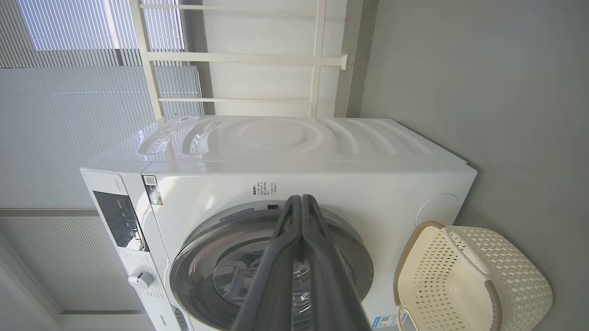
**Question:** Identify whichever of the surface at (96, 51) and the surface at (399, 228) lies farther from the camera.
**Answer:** the surface at (96, 51)

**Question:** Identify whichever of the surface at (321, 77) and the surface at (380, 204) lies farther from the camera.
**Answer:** the surface at (321, 77)

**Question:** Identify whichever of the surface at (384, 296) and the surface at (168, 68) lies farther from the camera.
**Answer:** the surface at (168, 68)

